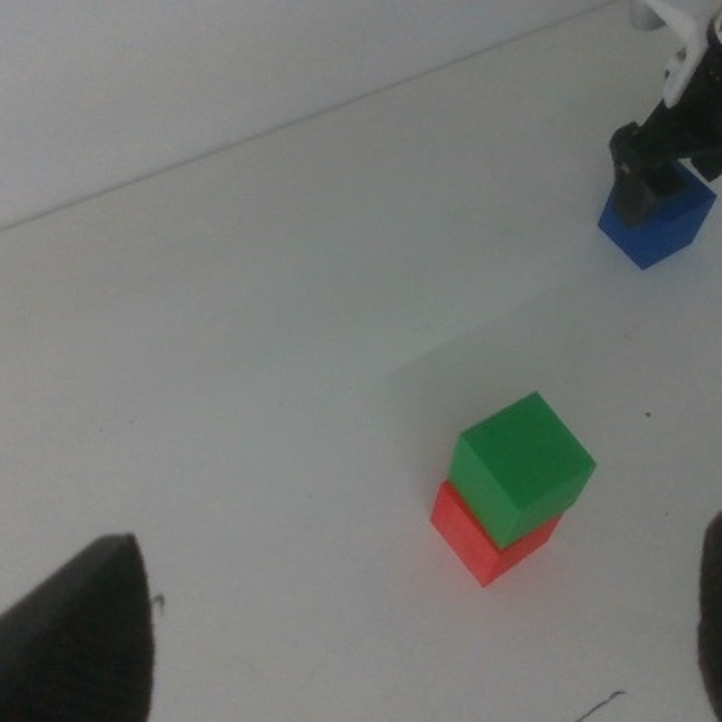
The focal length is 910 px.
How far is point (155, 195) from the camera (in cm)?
69.1
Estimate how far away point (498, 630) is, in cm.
50.6
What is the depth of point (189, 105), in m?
0.629
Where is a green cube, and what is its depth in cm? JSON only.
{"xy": [524, 464], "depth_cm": 42.9}
